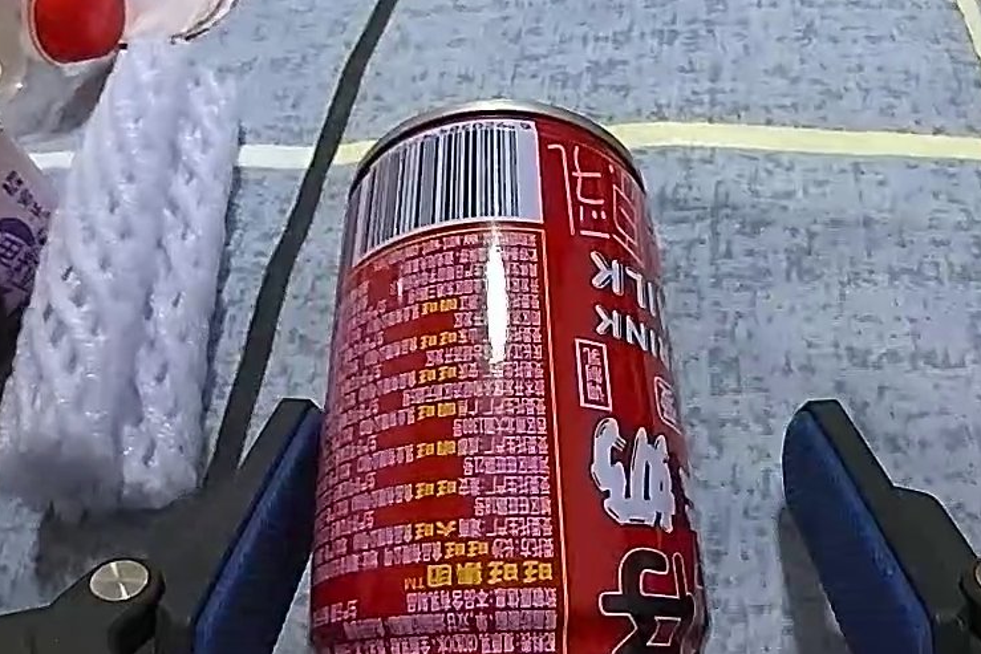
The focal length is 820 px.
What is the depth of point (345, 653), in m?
0.08
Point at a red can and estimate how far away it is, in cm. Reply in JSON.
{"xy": [506, 561], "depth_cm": 8.0}
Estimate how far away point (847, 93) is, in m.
0.17
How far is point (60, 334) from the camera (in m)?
0.13
